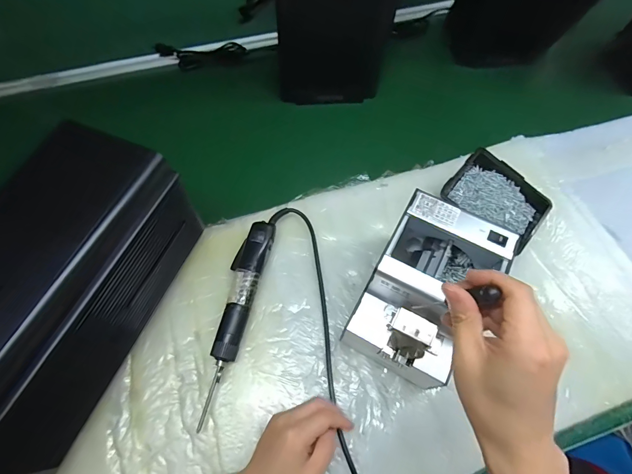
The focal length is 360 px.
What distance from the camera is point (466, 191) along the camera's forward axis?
53.7cm

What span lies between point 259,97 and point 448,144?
0.457 metres

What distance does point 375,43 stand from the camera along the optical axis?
61.4cm

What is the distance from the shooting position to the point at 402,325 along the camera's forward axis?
0.400 meters

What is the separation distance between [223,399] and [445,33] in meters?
0.808

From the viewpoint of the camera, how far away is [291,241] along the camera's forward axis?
53.9 cm

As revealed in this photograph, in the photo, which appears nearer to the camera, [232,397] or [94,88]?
[232,397]

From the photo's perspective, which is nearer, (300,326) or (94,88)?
(300,326)

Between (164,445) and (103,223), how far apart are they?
280mm

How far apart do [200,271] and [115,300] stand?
0.153 metres

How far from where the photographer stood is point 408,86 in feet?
2.657

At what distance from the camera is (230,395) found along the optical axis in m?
0.449

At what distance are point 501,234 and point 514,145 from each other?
1.091ft

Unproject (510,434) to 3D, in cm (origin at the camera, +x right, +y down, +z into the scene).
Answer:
(13.3, 13.5, 24.8)

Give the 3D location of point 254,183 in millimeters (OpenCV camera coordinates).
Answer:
(-175, -151, 990)

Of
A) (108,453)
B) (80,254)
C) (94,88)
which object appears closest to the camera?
(80,254)

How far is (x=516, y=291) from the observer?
0.254 m

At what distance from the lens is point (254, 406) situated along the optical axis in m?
0.448

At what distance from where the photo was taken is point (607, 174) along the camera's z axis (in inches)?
25.19

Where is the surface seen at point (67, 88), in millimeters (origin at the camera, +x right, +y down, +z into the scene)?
(-492, -293, 685)

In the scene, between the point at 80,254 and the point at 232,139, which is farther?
the point at 232,139

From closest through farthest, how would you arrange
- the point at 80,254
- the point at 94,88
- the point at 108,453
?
the point at 80,254 → the point at 108,453 → the point at 94,88

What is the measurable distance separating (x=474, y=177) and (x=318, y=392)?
0.385 meters
